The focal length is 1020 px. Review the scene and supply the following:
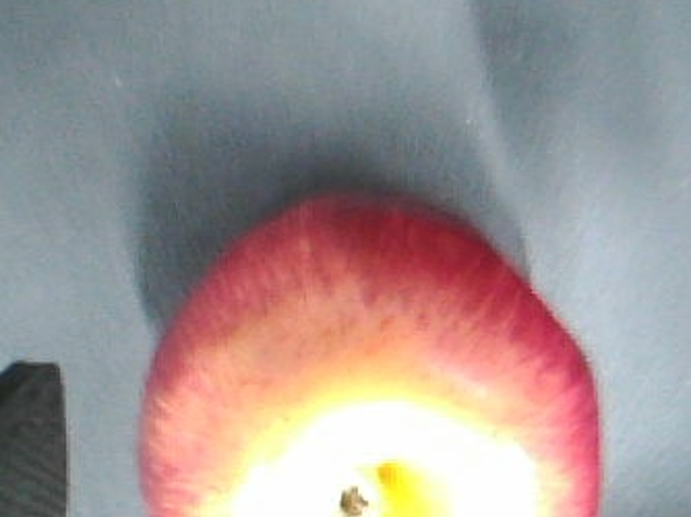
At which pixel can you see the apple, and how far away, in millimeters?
(371, 437), 143 millimeters

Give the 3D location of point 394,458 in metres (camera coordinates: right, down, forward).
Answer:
(0.007, 0.027, 0.144)

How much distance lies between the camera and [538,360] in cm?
14.4

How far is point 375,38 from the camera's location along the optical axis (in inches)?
7.47

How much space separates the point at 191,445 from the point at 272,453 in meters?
0.012

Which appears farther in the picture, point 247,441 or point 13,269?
point 13,269

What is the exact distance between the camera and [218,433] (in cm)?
14.7

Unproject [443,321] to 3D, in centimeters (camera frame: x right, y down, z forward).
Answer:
(1.4, 0.9, 14.3)

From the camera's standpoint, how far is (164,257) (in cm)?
20.1

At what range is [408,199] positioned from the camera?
197mm

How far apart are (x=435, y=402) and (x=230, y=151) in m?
0.076

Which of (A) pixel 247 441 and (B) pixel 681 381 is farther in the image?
(B) pixel 681 381

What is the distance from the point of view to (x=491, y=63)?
0.624 ft

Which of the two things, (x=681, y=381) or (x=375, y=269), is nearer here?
(x=375, y=269)

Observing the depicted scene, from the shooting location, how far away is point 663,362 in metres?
0.204

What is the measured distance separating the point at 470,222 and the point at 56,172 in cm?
7.9

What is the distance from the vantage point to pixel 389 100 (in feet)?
0.632
